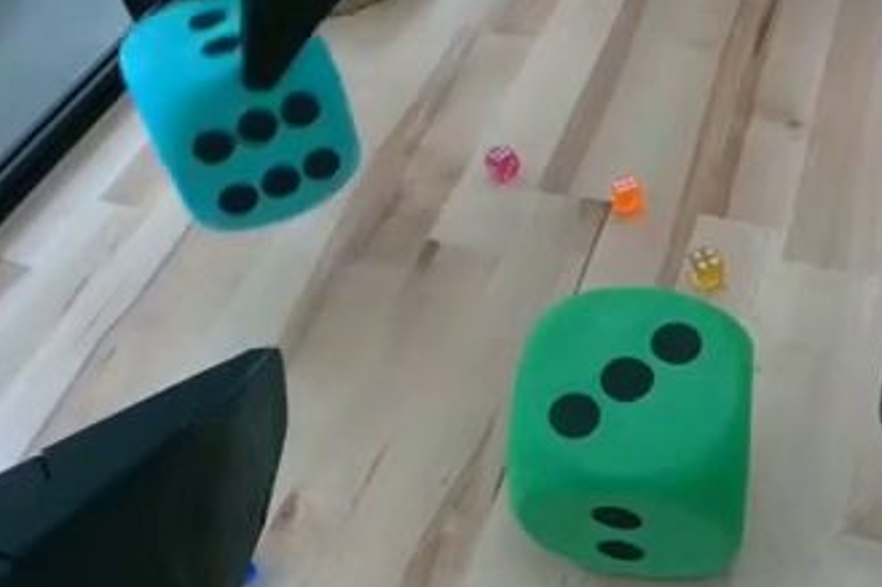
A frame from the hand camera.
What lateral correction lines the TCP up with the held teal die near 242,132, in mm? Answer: 120 millimeters left
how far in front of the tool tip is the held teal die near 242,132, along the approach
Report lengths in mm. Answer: approximately 245 millimeters
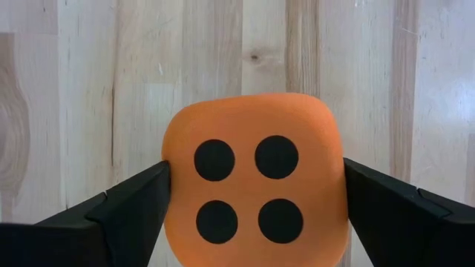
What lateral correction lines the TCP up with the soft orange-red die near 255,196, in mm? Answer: 3 millimeters left
